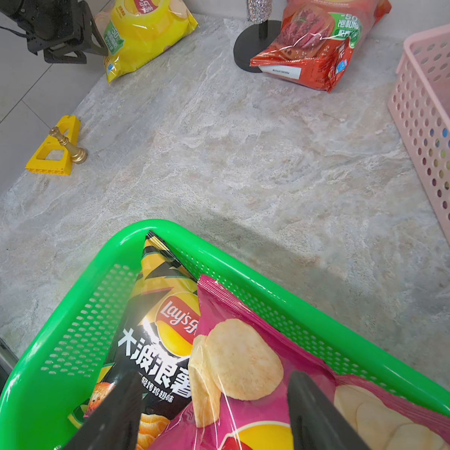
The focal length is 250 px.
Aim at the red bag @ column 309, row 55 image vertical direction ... up
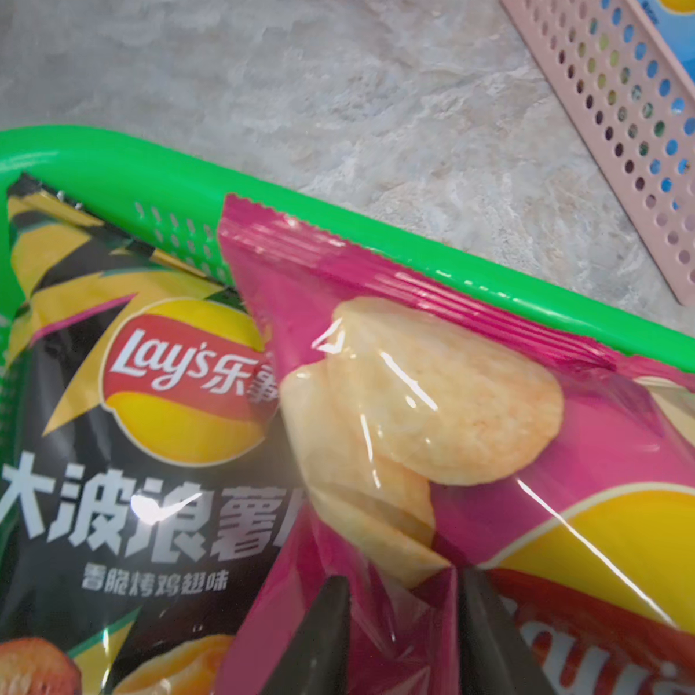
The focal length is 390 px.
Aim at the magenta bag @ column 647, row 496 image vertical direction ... up
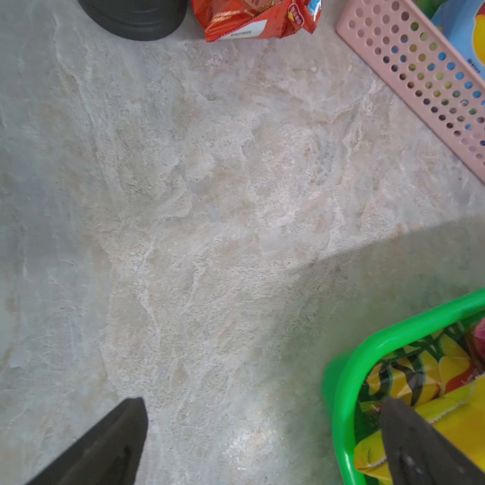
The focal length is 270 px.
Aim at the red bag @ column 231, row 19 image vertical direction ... up
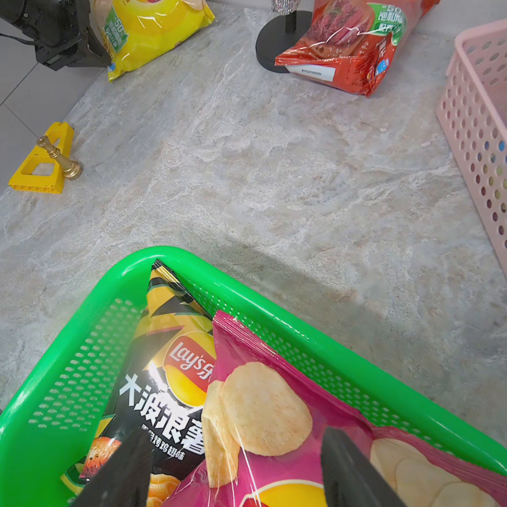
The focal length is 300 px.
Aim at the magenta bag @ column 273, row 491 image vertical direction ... down
